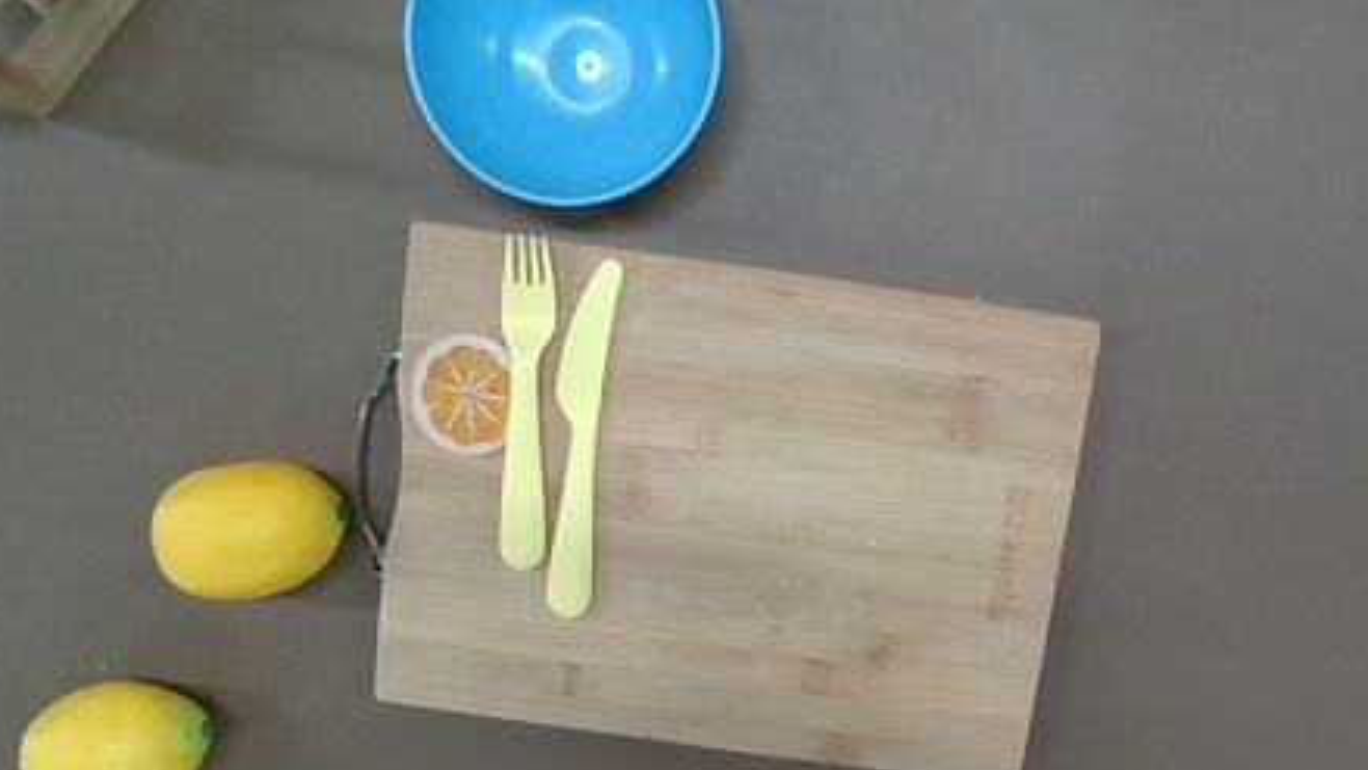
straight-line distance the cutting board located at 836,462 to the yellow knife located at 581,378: 5.1 inches.
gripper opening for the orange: 1.9 inches.
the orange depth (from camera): 22.6 inches.
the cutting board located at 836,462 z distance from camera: 23.1 inches.
